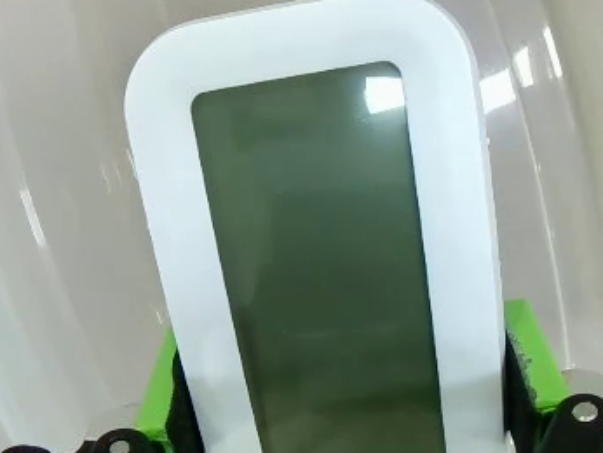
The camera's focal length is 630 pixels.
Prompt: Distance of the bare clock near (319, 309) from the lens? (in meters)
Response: 0.119 m.

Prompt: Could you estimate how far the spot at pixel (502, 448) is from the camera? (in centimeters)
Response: 12.6 cm.

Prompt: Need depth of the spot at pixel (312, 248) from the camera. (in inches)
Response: 4.5 in.

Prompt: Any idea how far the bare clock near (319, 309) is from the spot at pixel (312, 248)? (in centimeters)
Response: 1.2 cm.

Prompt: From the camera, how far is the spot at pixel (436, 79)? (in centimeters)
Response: 10.5 cm.

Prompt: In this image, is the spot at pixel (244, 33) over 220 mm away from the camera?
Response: No.

